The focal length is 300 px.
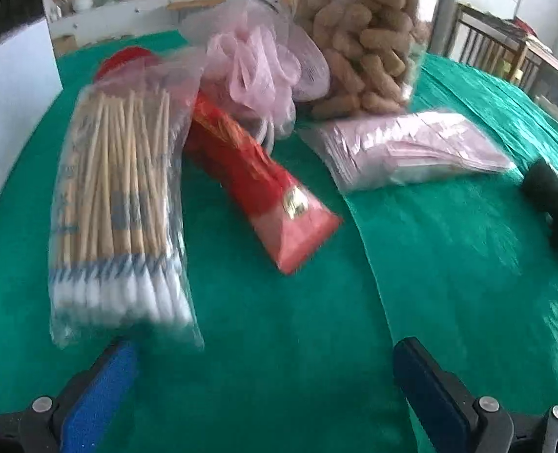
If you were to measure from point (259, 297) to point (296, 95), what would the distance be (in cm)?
12.9

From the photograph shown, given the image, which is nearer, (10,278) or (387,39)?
(10,278)

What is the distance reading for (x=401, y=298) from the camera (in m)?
0.132

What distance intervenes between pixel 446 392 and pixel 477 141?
0.238 m

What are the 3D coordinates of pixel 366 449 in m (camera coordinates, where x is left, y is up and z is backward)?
(-0.035, -0.083, -0.087)

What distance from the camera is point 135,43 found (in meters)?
0.367

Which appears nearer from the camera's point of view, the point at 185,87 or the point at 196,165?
the point at 185,87

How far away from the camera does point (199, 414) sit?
0.304ft

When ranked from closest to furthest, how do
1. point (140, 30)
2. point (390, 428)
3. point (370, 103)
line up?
point (390, 428), point (370, 103), point (140, 30)

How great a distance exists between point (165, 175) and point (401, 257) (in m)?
0.119

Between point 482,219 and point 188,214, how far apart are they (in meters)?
0.191

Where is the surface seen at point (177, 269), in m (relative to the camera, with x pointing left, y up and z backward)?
(0.035, -0.015, -0.100)

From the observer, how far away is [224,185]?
0.149 meters

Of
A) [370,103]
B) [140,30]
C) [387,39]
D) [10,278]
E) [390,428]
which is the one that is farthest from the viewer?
[140,30]

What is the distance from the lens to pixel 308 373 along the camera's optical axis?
10.7 cm

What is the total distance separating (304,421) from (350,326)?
4.5 cm

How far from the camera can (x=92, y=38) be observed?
1.929m

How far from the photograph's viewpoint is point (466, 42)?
1.629m

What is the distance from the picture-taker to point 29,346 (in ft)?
0.314

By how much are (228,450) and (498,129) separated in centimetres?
41.4

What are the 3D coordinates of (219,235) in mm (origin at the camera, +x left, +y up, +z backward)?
(29, -4, -147)

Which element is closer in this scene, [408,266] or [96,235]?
[96,235]

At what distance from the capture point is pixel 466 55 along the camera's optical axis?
5.553 ft
